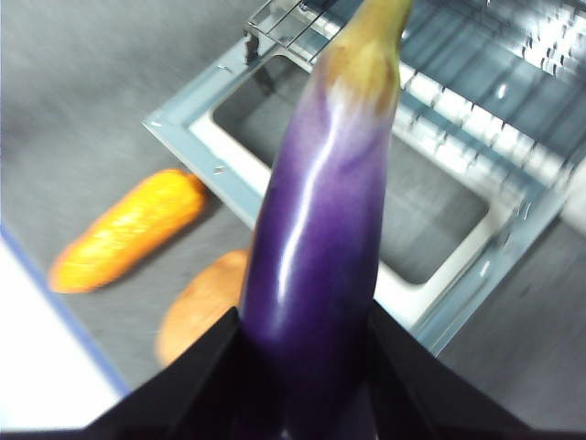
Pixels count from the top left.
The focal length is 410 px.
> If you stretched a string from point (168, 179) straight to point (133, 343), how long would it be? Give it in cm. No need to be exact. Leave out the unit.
13
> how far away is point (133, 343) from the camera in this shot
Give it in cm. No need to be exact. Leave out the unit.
33
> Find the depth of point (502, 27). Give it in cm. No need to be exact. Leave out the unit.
37
